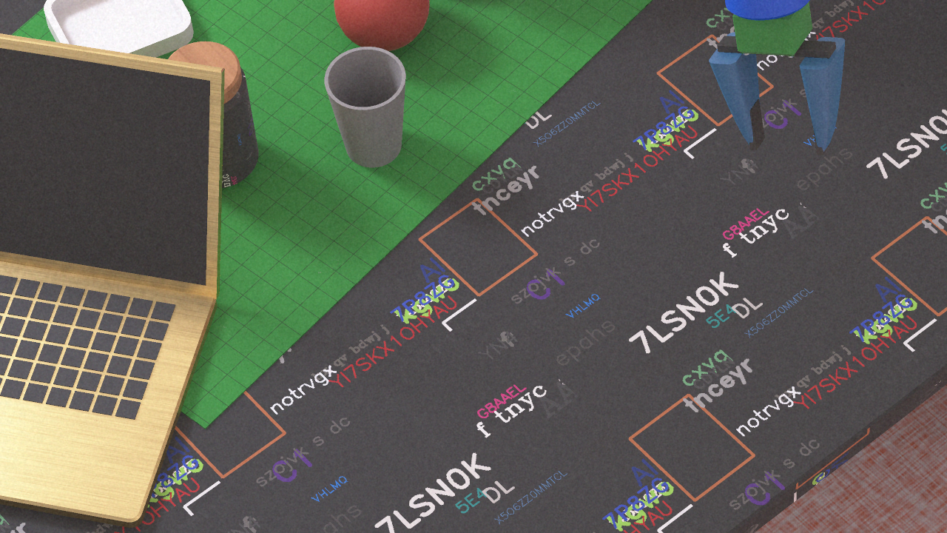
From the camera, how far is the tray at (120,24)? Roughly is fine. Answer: From the look of it, the tray at (120,24) is 2.8 m from the camera.
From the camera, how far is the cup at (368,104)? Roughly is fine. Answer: From the look of it, the cup at (368,104) is 2.7 m from the camera.
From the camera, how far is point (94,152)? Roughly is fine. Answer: From the look of it, point (94,152) is 2.6 m from the camera.
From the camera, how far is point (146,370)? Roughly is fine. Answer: From the look of it, point (146,370) is 2.6 m from the camera.
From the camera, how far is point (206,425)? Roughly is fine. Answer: From the look of it, point (206,425) is 2.6 m from the camera.
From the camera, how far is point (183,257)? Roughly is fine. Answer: From the look of it, point (183,257) is 2.6 m from the camera.
